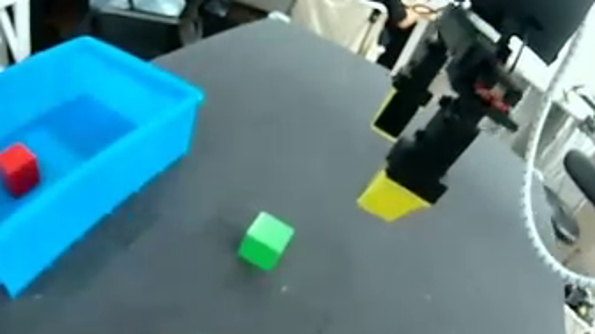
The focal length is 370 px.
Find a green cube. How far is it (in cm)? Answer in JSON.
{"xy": [265, 241], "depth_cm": 28.3}
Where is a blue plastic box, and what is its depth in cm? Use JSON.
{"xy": [105, 121], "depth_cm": 35.8}
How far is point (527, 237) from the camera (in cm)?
46.7
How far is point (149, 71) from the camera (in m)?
0.32
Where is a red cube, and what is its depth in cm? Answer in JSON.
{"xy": [18, 168], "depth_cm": 25.3}
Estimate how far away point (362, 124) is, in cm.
50.7
